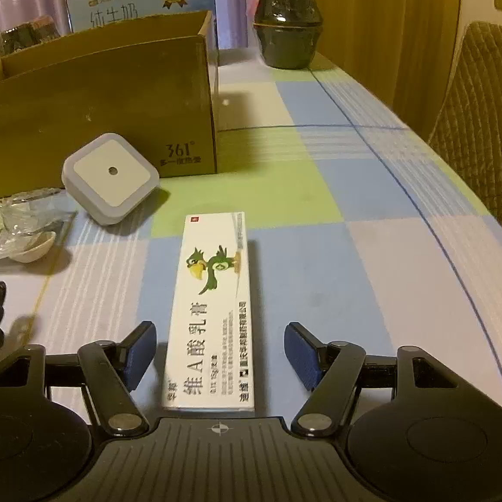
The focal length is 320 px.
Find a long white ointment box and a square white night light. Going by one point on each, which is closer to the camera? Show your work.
Long white ointment box: at (210, 315), depth ≈ 14.1 cm
Square white night light: at (111, 179), depth ≈ 23.5 cm
Comparison: 14.1 < 23.5
Answer: long white ointment box
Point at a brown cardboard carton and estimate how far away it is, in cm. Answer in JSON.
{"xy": [69, 133], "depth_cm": 25.2}
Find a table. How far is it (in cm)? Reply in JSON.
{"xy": [415, 255], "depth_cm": 20.6}
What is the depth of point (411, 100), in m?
0.764
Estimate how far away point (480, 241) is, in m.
0.207
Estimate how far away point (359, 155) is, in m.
0.305
